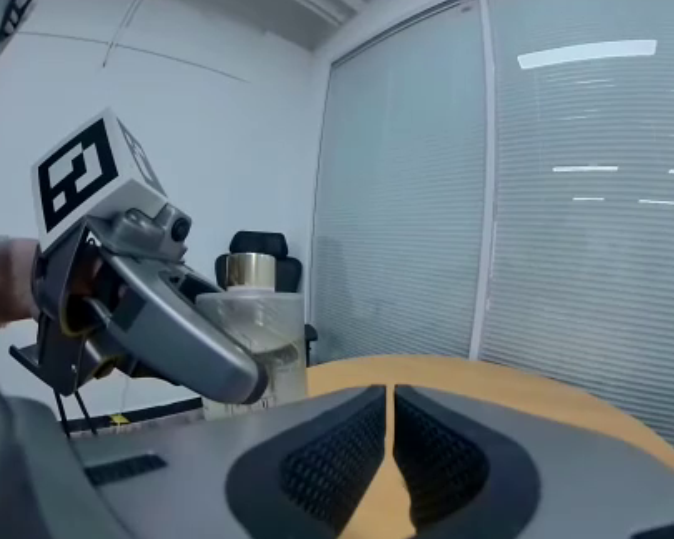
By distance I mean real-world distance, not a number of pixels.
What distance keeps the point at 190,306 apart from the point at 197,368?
0.098ft

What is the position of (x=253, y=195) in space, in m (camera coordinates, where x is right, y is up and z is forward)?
(-0.541, 0.465, 1.579)

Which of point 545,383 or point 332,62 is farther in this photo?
point 332,62

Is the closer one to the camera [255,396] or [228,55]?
[255,396]

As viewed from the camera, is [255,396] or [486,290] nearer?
[255,396]

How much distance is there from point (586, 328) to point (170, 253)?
0.941 meters

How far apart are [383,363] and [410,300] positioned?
34.3 cm

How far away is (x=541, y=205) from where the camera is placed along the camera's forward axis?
62.0cm

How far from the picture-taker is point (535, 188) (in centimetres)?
63.2

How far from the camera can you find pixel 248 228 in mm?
1586

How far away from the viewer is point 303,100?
5.450ft

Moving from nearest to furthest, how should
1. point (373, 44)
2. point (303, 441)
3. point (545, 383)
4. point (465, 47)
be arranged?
point (303, 441) < point (545, 383) < point (465, 47) < point (373, 44)

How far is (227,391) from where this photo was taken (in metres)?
0.106

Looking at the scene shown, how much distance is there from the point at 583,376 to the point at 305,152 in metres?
1.866

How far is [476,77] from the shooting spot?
2.433ft

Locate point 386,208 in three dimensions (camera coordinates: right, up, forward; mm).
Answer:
(225, 281, 1124)

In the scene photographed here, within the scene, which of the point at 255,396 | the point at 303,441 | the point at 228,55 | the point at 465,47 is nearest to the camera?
the point at 303,441

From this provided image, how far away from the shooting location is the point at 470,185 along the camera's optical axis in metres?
0.808

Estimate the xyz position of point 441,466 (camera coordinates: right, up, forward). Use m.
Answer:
(0.032, -0.066, 0.067)

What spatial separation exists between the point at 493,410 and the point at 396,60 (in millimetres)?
1509

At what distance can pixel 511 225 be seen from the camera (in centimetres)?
70.2

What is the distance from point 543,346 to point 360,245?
0.917 m

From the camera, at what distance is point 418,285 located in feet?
3.290
